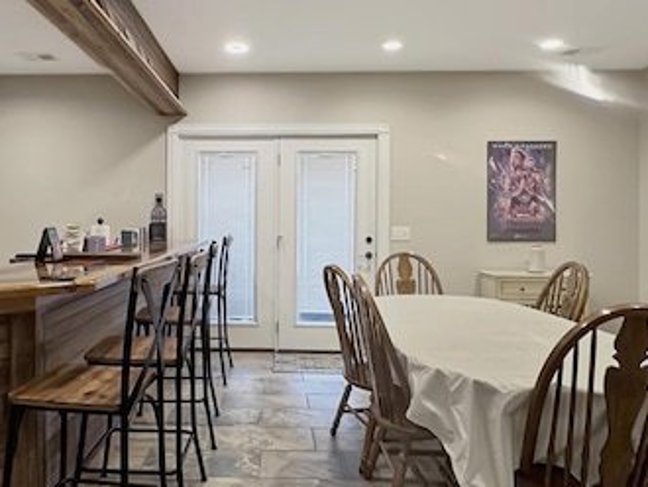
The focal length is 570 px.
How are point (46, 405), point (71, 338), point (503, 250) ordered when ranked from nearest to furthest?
point (46, 405) → point (71, 338) → point (503, 250)

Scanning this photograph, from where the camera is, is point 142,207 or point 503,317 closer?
point 503,317

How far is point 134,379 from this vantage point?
1.93 meters

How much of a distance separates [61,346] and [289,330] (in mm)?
3136

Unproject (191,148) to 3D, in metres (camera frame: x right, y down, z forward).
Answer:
(-1.20, -0.85, 4.93)

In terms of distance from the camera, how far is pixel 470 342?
2.36m

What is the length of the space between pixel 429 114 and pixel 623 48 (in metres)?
1.46

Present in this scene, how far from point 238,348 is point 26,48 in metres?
3.02

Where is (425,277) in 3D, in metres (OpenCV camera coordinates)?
(0.81, 0.29, 4.90)

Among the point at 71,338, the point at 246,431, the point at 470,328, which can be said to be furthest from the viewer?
the point at 246,431

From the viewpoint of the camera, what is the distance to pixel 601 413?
1.77m

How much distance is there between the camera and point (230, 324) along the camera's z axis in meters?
5.05

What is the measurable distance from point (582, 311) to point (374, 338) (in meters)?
1.60

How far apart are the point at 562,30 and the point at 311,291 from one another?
9.04 feet

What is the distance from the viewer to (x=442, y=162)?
5145mm

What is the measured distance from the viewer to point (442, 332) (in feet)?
8.34

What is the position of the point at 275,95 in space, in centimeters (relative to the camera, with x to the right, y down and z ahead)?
(-45, -130, 499)

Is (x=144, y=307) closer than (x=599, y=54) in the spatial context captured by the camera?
Yes

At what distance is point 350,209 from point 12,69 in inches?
124

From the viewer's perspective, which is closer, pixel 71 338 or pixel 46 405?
pixel 46 405

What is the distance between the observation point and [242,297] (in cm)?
508

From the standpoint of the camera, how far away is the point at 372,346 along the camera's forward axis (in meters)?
2.33

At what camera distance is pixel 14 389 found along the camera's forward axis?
1.68 meters
